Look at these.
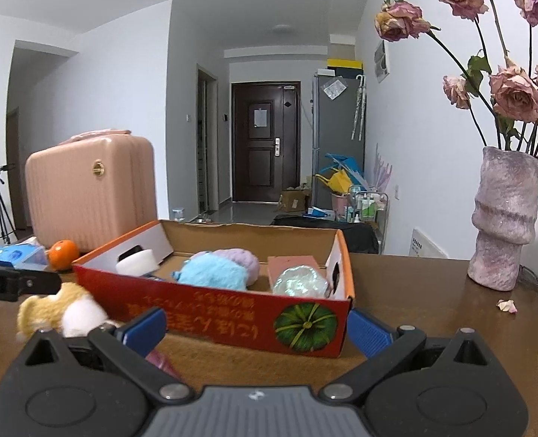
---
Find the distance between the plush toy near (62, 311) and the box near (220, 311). 17.5 cm.
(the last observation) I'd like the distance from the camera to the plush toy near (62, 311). 22.4 cm.
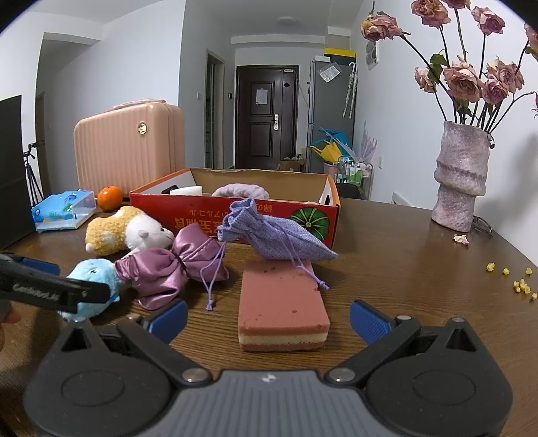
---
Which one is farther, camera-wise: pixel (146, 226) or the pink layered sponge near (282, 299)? Pixel (146, 226).
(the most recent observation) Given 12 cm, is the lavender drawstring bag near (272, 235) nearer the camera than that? No.
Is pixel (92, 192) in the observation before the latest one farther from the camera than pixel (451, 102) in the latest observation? No.
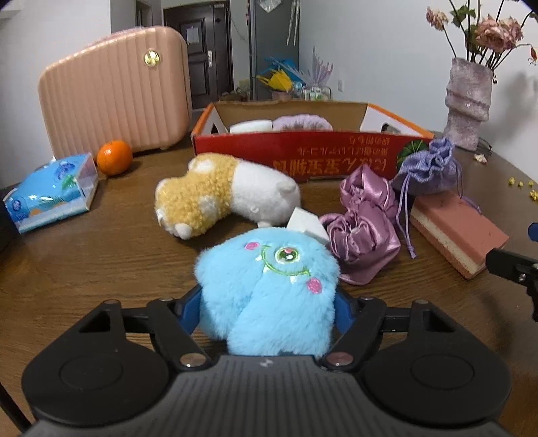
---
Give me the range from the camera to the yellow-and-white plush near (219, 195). 22.3 cm.
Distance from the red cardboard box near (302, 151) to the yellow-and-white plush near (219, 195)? 11.9 cm.
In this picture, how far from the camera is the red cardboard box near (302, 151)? 28.3 cm.
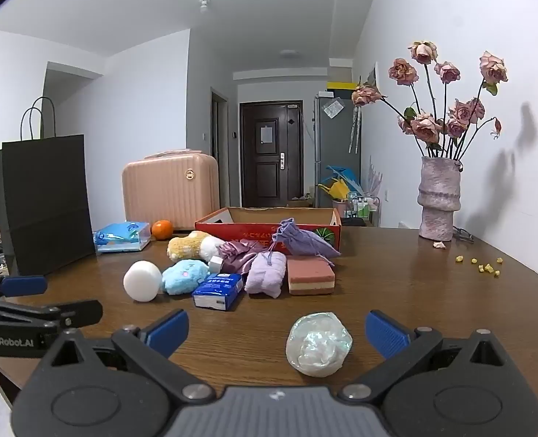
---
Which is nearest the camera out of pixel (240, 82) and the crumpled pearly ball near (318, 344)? The crumpled pearly ball near (318, 344).
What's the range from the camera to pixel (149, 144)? 298.9 cm.
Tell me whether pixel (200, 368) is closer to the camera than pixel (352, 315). Yes.
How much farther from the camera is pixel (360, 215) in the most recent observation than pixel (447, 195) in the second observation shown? 169.2 cm.
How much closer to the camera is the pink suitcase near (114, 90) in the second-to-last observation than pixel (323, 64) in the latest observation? 370.6 cm.
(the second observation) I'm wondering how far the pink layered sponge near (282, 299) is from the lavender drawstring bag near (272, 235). 6.2 cm.
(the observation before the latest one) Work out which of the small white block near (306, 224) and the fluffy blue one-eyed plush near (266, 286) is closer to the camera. The fluffy blue one-eyed plush.
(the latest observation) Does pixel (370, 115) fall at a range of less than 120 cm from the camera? No.
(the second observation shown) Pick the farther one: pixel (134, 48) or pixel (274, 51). Pixel (274, 51).
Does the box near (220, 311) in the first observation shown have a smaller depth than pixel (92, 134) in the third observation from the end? Yes.
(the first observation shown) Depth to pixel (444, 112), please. 97.0 cm.
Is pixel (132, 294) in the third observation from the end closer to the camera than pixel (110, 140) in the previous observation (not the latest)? Yes.
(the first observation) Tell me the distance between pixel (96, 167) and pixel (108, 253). 18.4 cm.
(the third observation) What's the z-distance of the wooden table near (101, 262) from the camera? 20.4 cm.
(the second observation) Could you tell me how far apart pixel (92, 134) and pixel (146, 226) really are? 42.4 cm.
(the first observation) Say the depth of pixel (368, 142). 260.7 cm.
